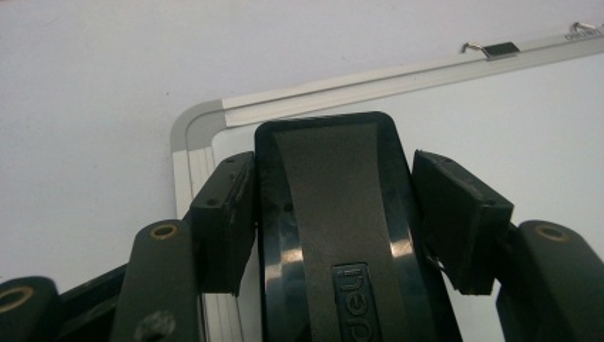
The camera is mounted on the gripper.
<question>What is the distance between the black eraser at x=335, y=214 and pixel x=540, y=44, measured point to point?</question>
<answer>The segment joining the black eraser at x=335, y=214 and pixel x=540, y=44 has a length of 16.6 centimeters.</answer>
<question>What is the distance between pixel x=104, y=223 and pixel x=485, y=49, measured point to point?</question>
<answer>The segment joining pixel x=104, y=223 and pixel x=485, y=49 has a length of 20.2 centimeters.</answer>
<question>What is the distance between pixel x=306, y=211 and pixel x=230, y=198, measured point to point?</question>
<answer>The segment joining pixel x=306, y=211 and pixel x=230, y=198 has a length of 2.3 centimeters.</answer>
<question>What is the distance between pixel x=118, y=66 and pixel x=163, y=127, measured point to point?</question>
<answer>The segment joining pixel x=118, y=66 and pixel x=163, y=127 has a length of 5.5 centimeters.</answer>
<question>The black eraser at x=335, y=214 is how far from the camera?</question>
<answer>The camera sees the black eraser at x=335, y=214 at a depth of 8.5 centimeters.</answer>
<question>So how far away from us is pixel x=163, y=127 in this picture?</question>
<answer>The z-distance from the camera to pixel x=163, y=127 is 15.1 centimeters.</answer>
